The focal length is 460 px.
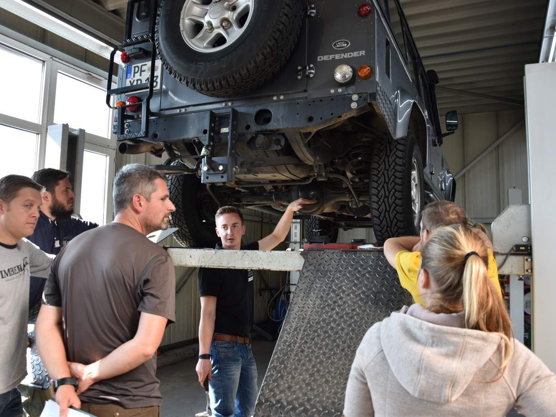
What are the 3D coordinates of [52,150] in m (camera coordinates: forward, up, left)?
(4.26, 0.53, 2.08)

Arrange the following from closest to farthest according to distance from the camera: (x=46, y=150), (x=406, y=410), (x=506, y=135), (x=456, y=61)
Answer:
(x=406, y=410) < (x=46, y=150) < (x=456, y=61) < (x=506, y=135)

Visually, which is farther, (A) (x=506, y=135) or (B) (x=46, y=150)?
(A) (x=506, y=135)

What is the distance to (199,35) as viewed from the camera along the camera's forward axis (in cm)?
286

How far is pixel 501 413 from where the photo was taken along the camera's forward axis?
110cm

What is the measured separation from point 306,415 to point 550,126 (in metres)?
1.71

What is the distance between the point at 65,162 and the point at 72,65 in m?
2.00

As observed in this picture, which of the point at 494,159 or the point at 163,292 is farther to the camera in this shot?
the point at 494,159

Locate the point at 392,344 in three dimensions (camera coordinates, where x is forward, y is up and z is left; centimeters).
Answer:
(112, -33, -28)

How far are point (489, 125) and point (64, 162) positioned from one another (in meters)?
9.80

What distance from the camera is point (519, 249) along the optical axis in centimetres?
220

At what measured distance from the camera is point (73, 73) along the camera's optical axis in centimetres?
558

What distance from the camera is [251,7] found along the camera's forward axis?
2642 millimetres

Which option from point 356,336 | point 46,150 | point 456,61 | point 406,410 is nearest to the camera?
point 406,410

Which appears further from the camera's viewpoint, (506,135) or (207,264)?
(506,135)

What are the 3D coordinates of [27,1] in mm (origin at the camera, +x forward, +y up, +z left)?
(3558, 1597, 1932)

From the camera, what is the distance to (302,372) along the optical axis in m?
1.85

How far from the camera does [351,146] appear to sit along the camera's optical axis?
10.9 feet

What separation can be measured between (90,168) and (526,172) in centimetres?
917

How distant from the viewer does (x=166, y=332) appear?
293 inches

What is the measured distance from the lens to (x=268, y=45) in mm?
2618

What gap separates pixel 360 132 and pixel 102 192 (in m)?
4.20

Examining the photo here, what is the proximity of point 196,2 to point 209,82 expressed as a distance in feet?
1.76
